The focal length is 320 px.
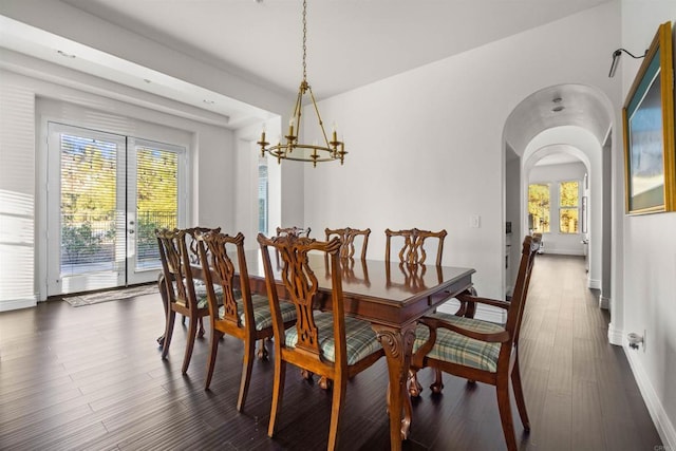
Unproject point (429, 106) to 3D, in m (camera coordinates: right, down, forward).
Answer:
(1.13, -1.48, 3.94)

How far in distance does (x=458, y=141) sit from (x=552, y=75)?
1.04 m

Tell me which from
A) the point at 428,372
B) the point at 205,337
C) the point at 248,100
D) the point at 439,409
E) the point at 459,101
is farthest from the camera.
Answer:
the point at 248,100

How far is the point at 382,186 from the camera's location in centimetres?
439

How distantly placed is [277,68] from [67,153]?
3.22 metres

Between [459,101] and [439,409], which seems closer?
[439,409]

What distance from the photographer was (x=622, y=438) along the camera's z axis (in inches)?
64.4

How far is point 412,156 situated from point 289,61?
194cm

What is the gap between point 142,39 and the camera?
11.2 feet

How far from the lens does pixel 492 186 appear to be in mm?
3479

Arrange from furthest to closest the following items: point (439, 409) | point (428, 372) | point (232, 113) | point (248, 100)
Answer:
point (232, 113), point (248, 100), point (428, 372), point (439, 409)

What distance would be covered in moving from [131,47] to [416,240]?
11.6 ft

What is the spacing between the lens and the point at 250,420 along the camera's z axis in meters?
1.81

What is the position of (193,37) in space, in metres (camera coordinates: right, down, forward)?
(-1.56, -2.03, 3.44)

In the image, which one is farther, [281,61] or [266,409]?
[281,61]

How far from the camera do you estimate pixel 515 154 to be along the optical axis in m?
4.45

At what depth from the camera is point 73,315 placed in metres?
3.69

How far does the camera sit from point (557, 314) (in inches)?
147

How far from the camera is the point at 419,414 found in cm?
185

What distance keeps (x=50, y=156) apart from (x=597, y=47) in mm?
6461

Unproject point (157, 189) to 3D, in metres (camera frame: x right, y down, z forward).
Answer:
(-3.08, -0.61, 5.44)

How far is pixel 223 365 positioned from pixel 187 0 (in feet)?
10.5

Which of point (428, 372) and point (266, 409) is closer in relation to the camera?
point (266, 409)
